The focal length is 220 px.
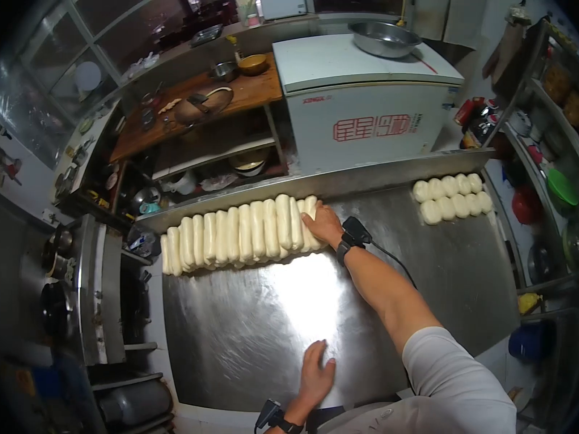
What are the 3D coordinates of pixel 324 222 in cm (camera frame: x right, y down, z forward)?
(8.0, 1.2, 50.5)

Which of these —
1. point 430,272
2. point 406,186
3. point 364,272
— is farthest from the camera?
point 406,186

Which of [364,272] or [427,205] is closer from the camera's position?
[364,272]

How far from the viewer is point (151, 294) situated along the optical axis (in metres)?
1.45

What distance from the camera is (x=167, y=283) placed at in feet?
2.06

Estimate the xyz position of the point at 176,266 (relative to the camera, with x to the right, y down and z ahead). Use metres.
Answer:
(-0.326, 0.140, 0.571)

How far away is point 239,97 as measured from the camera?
1.05m

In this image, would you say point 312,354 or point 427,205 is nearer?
point 312,354

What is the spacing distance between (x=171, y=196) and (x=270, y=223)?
4.879ft

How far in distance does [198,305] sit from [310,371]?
0.39m

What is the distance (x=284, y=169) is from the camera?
160.0cm

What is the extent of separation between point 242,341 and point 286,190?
435mm

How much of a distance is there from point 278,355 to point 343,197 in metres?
0.49

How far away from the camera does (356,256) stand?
1.370ft

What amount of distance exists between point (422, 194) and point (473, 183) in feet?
0.82

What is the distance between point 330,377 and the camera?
1.155 ft

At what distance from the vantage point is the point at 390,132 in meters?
1.29

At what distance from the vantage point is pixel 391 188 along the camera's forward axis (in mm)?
636

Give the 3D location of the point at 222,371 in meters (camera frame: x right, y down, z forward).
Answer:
(-0.200, 0.450, 0.515)

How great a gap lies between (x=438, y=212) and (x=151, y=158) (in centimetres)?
195.1

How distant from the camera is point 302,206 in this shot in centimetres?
60.5

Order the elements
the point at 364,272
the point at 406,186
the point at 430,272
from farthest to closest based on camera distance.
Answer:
the point at 406,186, the point at 430,272, the point at 364,272
